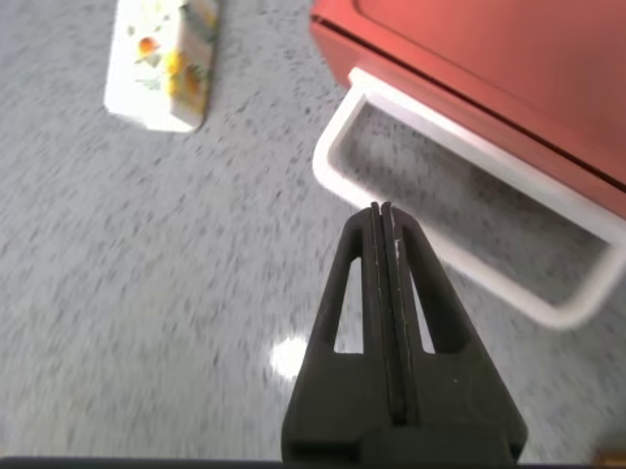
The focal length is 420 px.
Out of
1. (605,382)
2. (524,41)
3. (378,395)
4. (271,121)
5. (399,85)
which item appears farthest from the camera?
(271,121)

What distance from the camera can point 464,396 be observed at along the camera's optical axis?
2.50 inches

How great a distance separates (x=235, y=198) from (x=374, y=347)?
0.686 feet

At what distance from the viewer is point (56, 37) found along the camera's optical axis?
0.310 m

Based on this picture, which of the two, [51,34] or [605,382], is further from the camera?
[51,34]

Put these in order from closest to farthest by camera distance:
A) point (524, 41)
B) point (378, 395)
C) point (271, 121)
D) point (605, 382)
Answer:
1. point (378, 395)
2. point (524, 41)
3. point (605, 382)
4. point (271, 121)

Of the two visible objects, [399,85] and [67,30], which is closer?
[399,85]

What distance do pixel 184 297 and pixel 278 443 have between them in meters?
0.107

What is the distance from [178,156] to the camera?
28.1 centimetres

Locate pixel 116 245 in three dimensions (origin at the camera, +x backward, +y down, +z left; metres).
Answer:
(-0.290, 0.007, 0.129)

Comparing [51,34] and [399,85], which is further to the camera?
[51,34]

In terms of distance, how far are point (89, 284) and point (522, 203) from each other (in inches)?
10.94

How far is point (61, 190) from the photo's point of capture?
0.303m

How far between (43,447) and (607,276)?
0.356m

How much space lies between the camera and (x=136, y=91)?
0.800ft

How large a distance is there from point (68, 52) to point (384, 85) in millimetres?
239

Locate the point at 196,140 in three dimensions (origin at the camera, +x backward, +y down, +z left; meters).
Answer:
(-0.278, -0.060, 0.074)

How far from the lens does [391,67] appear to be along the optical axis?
6.72 inches

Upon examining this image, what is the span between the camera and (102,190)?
0.966 ft

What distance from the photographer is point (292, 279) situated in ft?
0.843

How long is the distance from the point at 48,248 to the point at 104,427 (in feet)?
0.417

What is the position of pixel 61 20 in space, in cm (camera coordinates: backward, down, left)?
(-31.0, -15.0, 17.5)

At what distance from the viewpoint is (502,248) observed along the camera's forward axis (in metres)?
0.226
